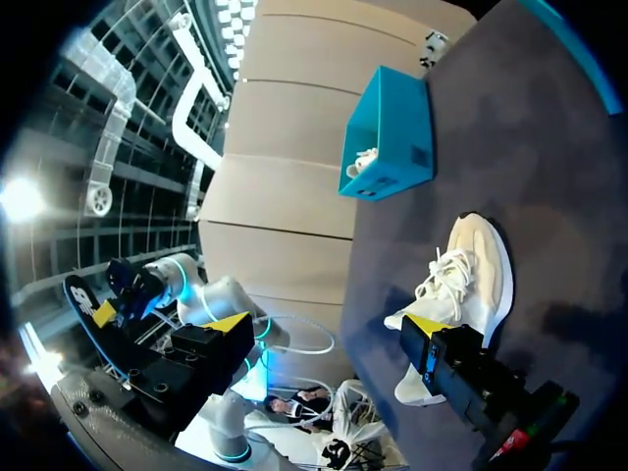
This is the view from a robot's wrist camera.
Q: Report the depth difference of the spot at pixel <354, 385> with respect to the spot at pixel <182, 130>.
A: -2.29 m
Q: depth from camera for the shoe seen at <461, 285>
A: 0.20 m
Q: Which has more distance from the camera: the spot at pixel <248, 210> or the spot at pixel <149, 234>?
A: the spot at pixel <149, 234>
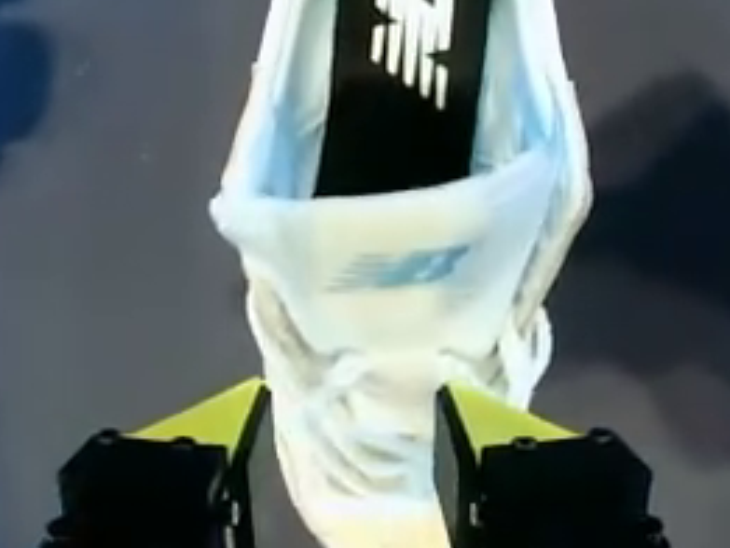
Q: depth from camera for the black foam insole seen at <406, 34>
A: 0.20 m
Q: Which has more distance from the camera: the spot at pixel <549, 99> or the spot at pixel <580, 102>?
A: the spot at pixel <580, 102>
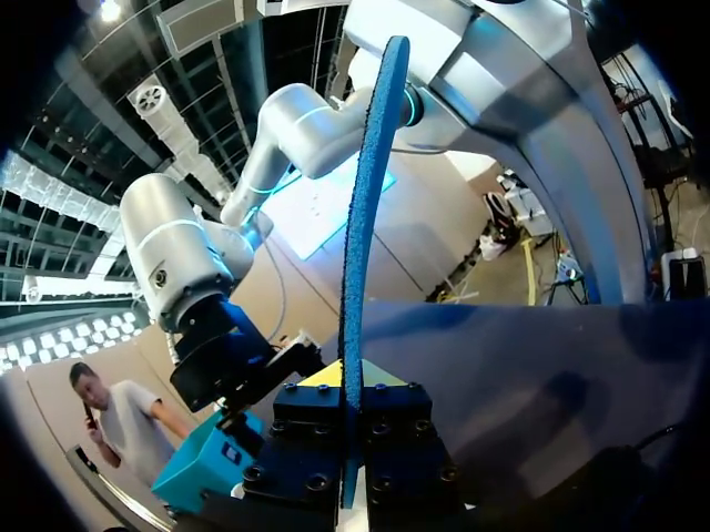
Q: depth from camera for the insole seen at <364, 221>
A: 0.07 m
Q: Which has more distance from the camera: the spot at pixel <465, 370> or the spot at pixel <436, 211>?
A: the spot at pixel <436, 211>
